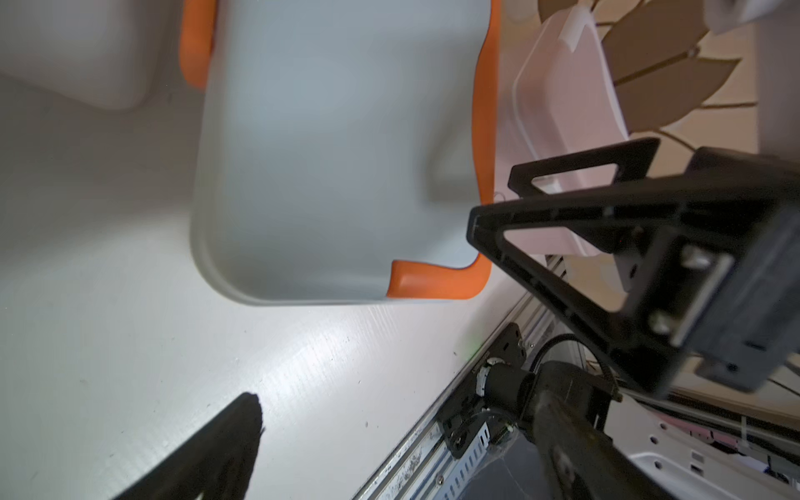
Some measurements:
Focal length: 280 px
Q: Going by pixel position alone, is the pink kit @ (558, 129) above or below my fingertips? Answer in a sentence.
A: In the photo, the pink kit @ (558, 129) is above the fingertips.
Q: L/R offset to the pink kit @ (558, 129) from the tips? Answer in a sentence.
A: The side offset from the fingertips to the pink kit @ (558, 129) works out to 135mm to the right.
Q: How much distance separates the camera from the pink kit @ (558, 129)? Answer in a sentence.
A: The distance between the camera and the pink kit @ (558, 129) comes out to 236mm.
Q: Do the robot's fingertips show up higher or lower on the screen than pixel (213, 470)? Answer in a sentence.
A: In the 2D image, the robot's fingertips appear higher than pixel (213, 470).
